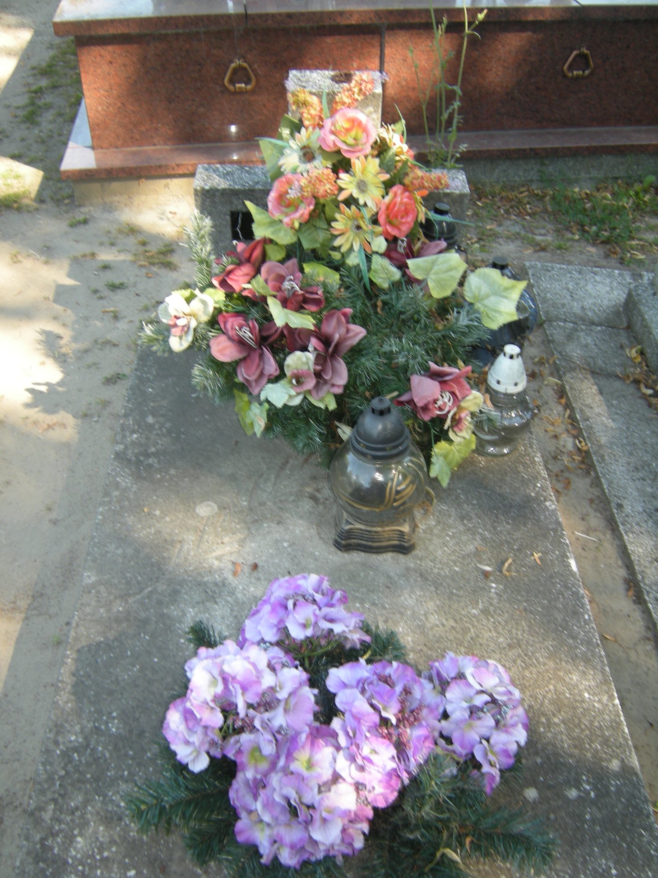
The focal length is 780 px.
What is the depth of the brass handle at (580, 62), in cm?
272.4
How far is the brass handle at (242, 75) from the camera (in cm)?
260.7
